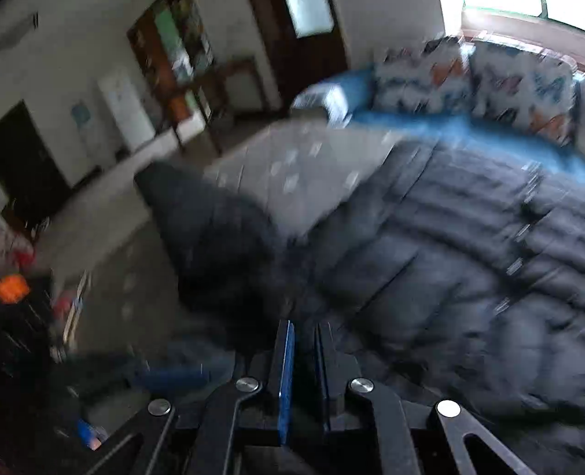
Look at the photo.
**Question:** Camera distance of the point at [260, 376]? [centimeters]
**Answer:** 8.6

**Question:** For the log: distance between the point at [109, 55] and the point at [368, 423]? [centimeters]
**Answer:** 408.9

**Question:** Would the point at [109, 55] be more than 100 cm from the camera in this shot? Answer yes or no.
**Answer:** Yes

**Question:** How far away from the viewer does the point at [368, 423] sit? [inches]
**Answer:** 2.5

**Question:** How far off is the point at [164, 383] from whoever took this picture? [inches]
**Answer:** 6.6

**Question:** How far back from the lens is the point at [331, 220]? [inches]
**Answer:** 12.6

